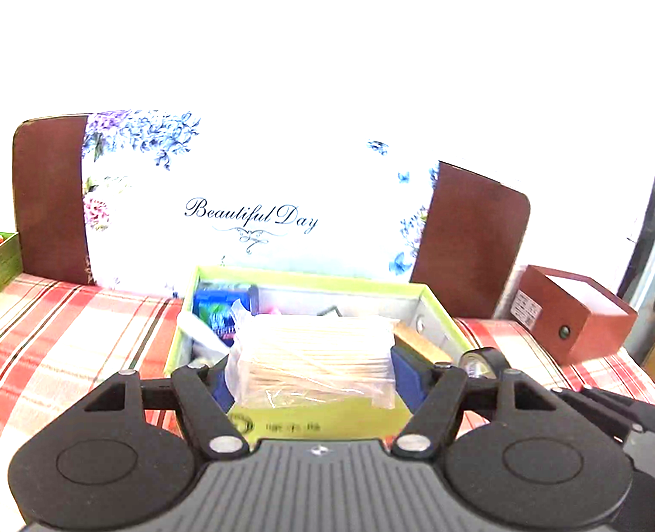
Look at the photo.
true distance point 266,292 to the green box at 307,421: 0.16 metres.
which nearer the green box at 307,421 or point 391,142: The green box at 307,421.
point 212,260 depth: 0.41 metres.
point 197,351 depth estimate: 0.23 metres.
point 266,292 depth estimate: 0.34 metres.
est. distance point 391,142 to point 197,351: 0.34 metres.
